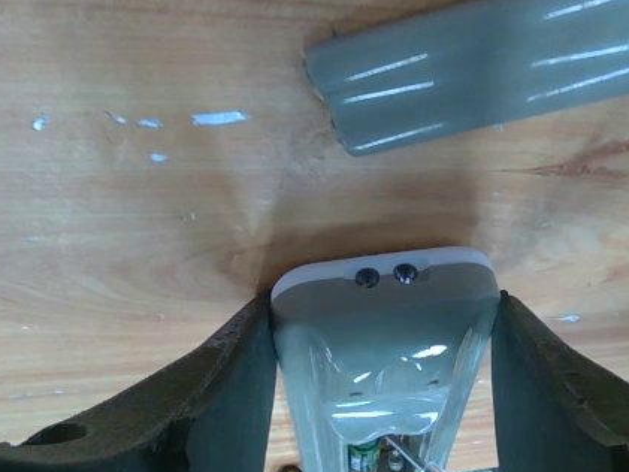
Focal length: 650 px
Range to the spot at pixel <362, 318>? Answer in centimetres.
=> 13.2 cm
Depth-wise, the spot at pixel <377, 150> or the grey remote control near <380, 369>: which comes first?
=> The spot at pixel <377, 150>
Is the spot at pixel <592, 82> nearer the camera than the spot at pixel <59, 247> is? True or false?
=> True
Camera distance of the grey cover near <508, 48>? Answer in centimetres.
=> 9.3 cm
